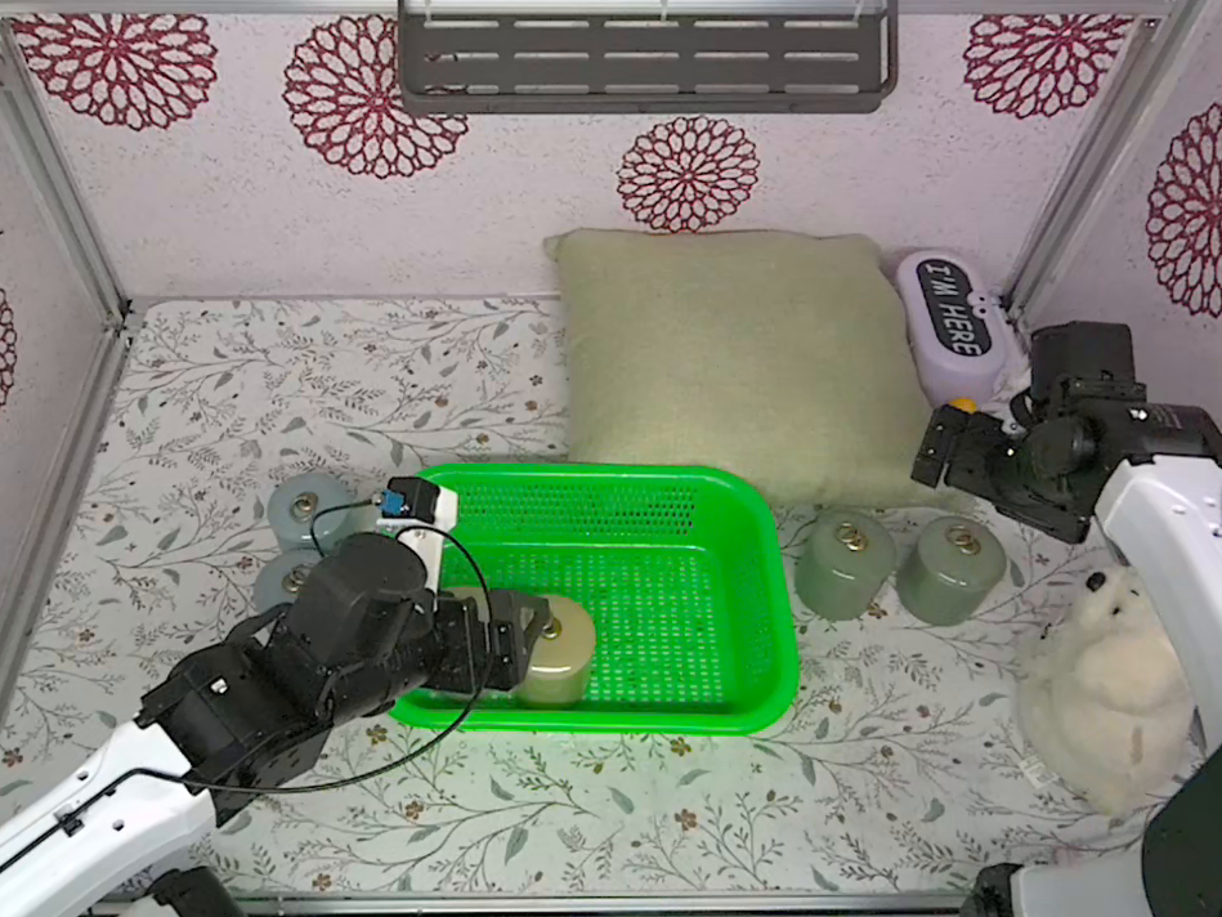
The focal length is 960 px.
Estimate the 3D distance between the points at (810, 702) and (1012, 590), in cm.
25.9
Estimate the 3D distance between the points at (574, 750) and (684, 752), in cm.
10.0
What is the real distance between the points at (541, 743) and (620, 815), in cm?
9.3
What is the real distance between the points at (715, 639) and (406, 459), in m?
0.391
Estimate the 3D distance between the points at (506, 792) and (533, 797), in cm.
2.5
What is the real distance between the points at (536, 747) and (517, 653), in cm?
26.5
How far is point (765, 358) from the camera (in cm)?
100.9
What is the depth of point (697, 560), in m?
0.997
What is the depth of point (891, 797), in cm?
85.0
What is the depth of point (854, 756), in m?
0.875
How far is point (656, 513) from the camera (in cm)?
98.5
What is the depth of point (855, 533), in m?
0.911
